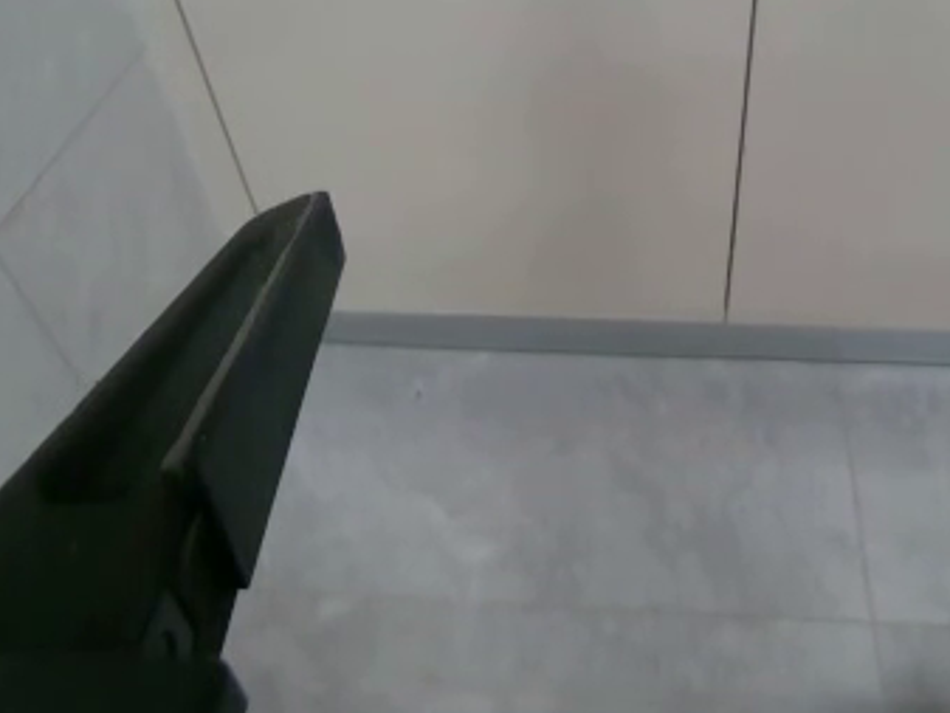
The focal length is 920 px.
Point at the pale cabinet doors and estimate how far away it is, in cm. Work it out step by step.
Position in the image: (534, 26)
Edge pixels: (193, 29), (742, 29)
Size in pixels = 742 − 193 = 549 px
True size ≈ 40.1 cm
Depth = focal length × true size / size in pixels = 920 × 40.1 / 549 = 67.2 cm
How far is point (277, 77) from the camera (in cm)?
70.2
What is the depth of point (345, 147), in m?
0.746
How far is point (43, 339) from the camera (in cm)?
58.5
